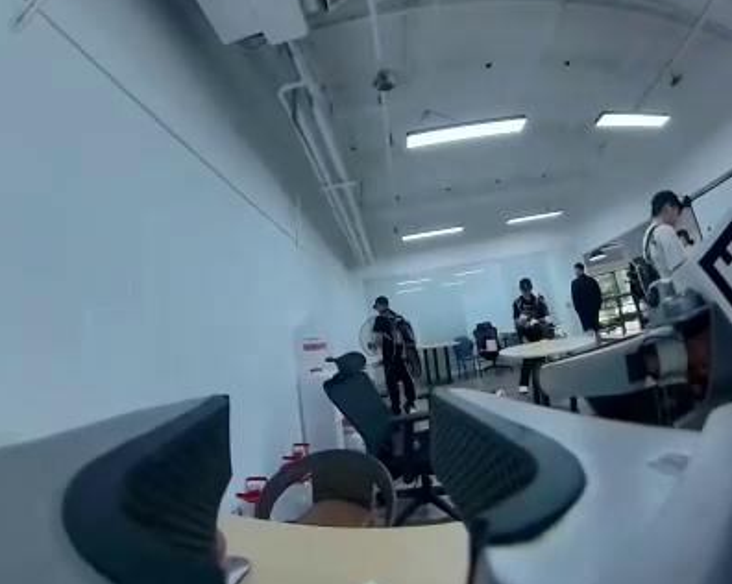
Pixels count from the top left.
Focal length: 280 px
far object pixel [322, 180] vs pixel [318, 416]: Pixel [322, 180].
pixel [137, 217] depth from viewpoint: 2.7 feet.
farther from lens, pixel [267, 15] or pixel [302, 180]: Pixel [302, 180].
